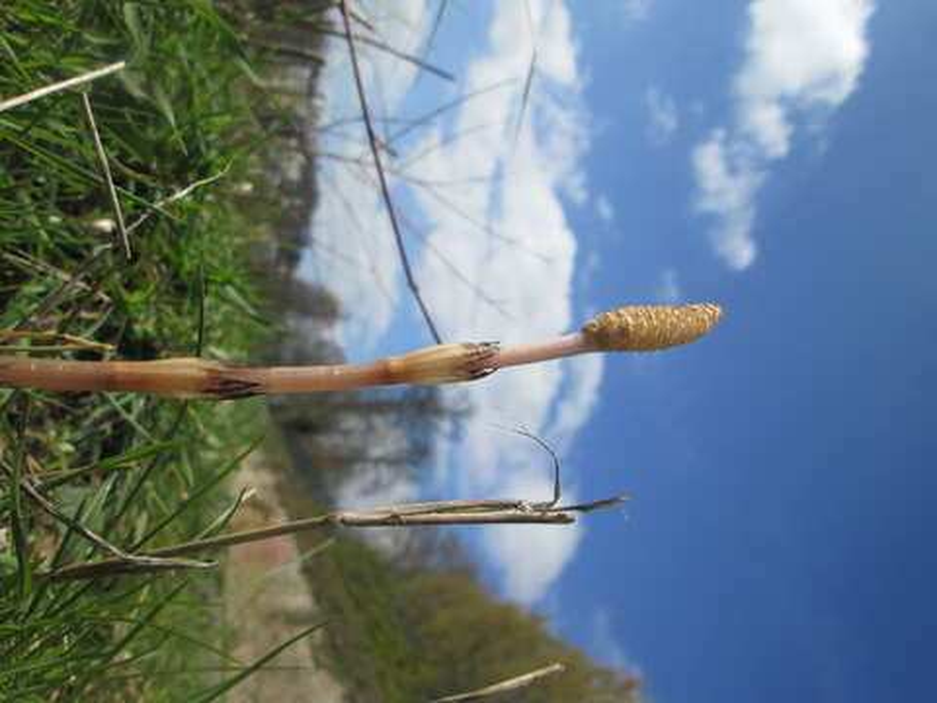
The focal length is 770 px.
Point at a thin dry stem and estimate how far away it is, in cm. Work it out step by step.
Pixel: (352, 520)
Edges: (41, 573), (627, 496)
Size in the image = √((627 − 41)² + (573 − 496)²) = 591 px
Actual size ≈ 13.1 cm
Distance from the camera = focal length × actual size ÷ size in the image = 770 × 13.1 ÷ 591 = 17.1 cm
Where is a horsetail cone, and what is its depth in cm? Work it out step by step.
Pixel: (651, 327)
Edges: (584, 334), (721, 317)
Size in the image = √((721 − 584)² + (334 − 317)²) = 138 px
Actual size ≈ 2.9 cm
Distance from the camera = focal length × actual size ÷ size in the image = 770 × 2.9 ÷ 138 = 16.2 cm
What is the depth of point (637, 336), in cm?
16.2
